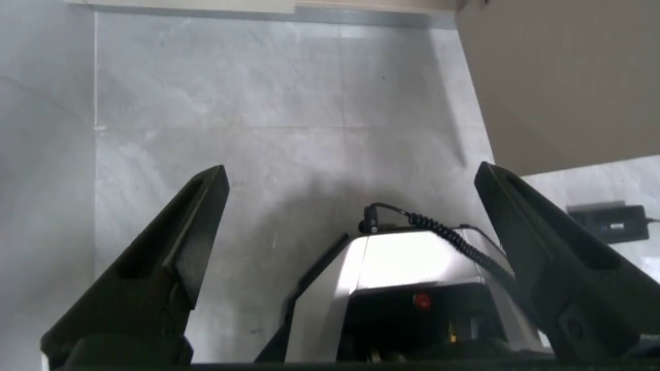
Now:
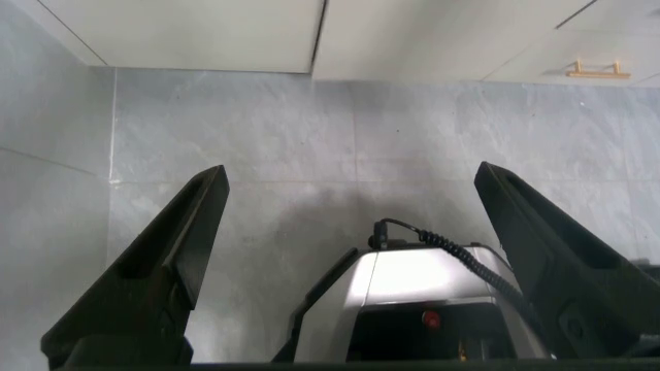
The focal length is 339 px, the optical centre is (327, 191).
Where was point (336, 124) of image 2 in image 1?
[323, 71]
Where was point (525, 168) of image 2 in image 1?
hidden
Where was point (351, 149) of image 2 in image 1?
[338, 96]
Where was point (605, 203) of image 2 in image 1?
hidden
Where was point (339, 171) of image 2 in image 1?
[327, 117]
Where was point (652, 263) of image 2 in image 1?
[627, 204]
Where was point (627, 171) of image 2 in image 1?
hidden
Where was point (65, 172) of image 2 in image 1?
[49, 108]
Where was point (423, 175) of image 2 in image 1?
[409, 121]
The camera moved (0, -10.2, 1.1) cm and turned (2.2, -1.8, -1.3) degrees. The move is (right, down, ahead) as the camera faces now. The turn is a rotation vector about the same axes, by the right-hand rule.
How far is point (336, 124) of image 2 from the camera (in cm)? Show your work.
Same point in image 1: (323, 71)
Lens distortion: small
Corrected for the turn = (323, 71) rotated by (-2.2, 1.8, 1.3) degrees = (336, 85)
Shift in y = 85 − 124 = -39 px
Pixels from centre = 85 − 191 = -106 px
Depth = (focal length × move down − pixels from centre × move ahead) ÷ shift = (339 × (-10.2) − (-106) × 1.1) ÷ (-39) = (-3457.8 − (-116.6)) ÷ (-39) = -3341.2 ÷ (-39) = 85.7 cm
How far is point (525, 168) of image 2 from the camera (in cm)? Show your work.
Same point in image 1: hidden, so can't triangulate
Depth by eye ≈ 91.0 cm
